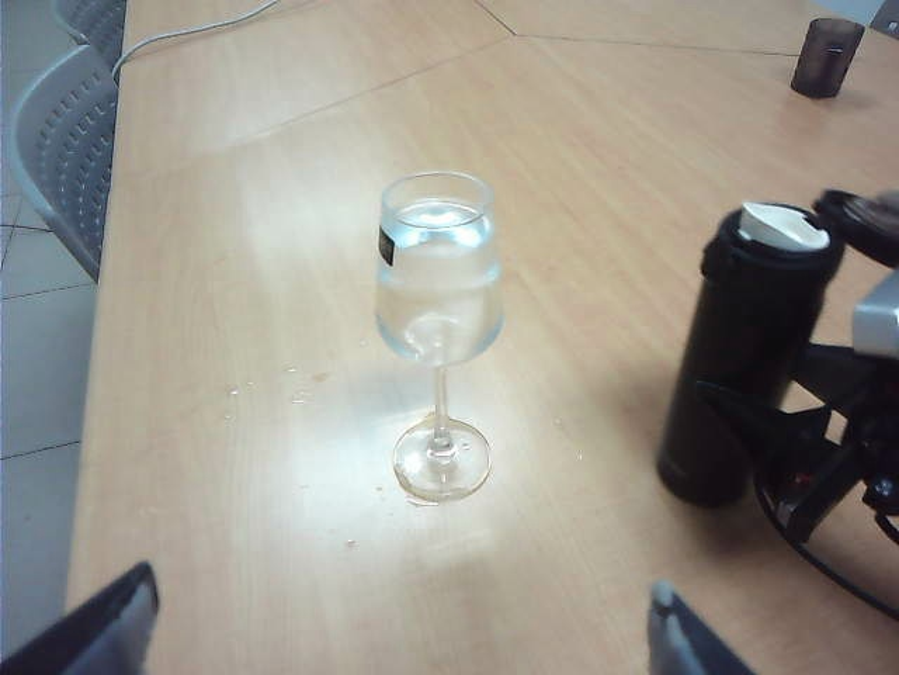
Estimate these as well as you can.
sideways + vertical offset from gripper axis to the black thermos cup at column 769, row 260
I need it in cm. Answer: right 16.2, down 4.3
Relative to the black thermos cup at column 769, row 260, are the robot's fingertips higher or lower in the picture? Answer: lower
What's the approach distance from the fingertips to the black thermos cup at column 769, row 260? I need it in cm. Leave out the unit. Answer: 23.8
